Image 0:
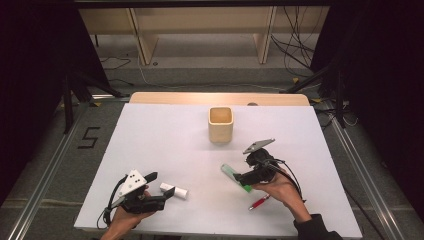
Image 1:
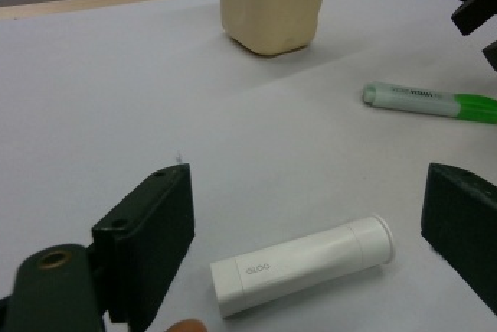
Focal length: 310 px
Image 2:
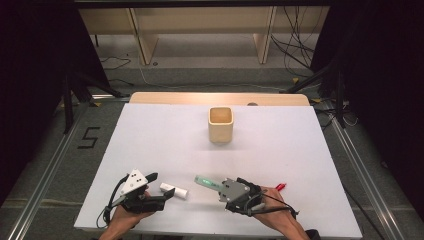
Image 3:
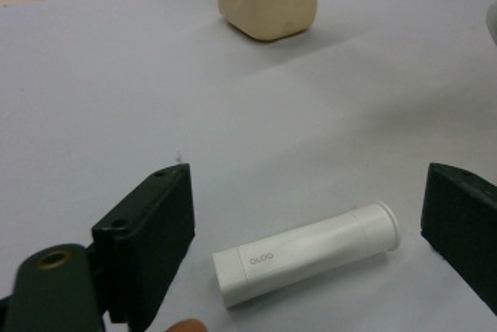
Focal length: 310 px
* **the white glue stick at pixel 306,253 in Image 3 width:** 0.022 metres
